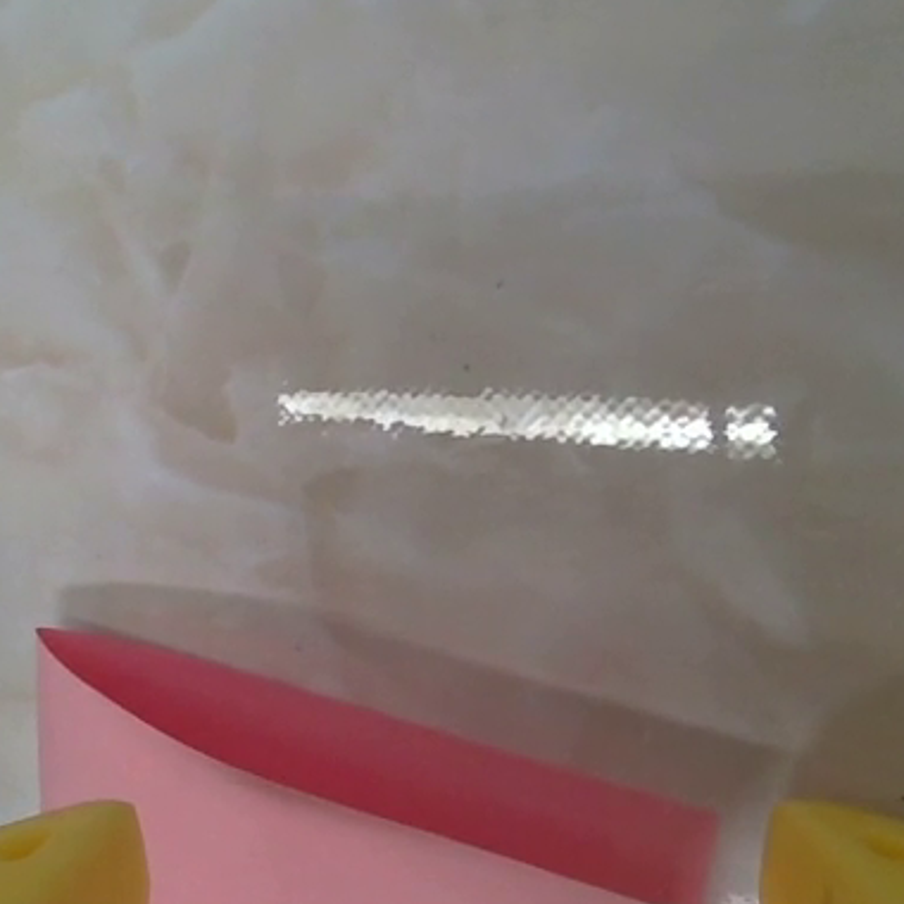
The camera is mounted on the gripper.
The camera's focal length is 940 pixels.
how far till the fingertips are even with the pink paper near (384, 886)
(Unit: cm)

1.3

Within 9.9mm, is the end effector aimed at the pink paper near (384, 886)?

No

